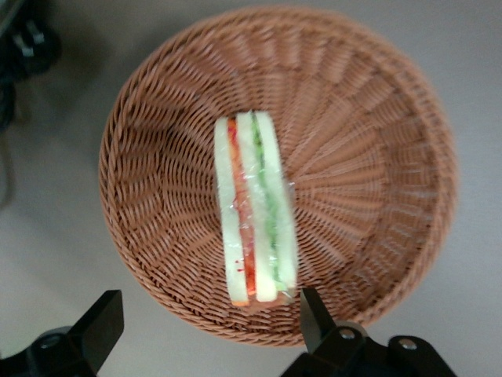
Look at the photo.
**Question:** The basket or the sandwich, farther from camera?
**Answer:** basket

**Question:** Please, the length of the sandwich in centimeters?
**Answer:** 14.5

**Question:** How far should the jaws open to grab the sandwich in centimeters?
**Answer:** 5.1

